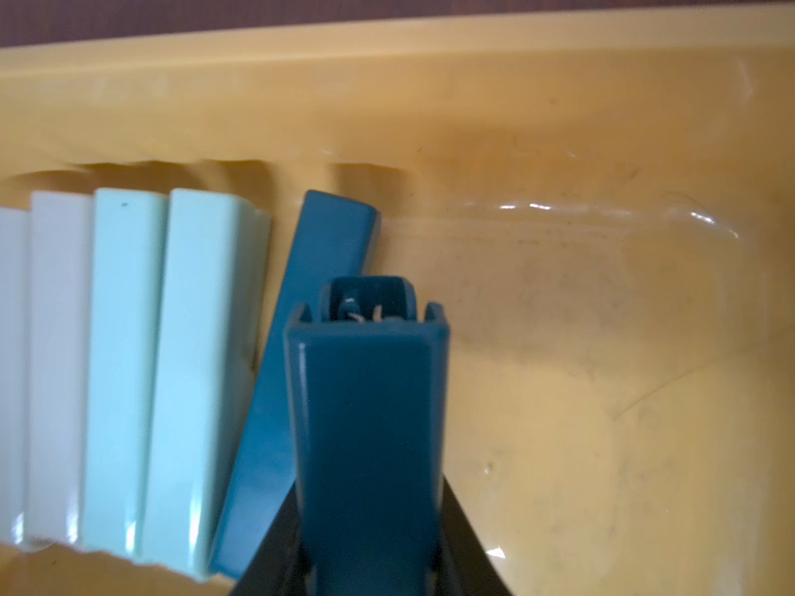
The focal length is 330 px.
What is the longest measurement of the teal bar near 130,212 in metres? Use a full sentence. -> At full length, the teal bar near 130,212 measures close to 0.130 metres.
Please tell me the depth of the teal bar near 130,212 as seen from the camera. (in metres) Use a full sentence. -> The teal bar near 130,212 sits 0.123 metres from the camera.
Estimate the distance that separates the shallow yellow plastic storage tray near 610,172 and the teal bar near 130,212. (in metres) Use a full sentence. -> The distance separating the shallow yellow plastic storage tray near 610,172 and the teal bar near 130,212 is roughly 0.171 metres.
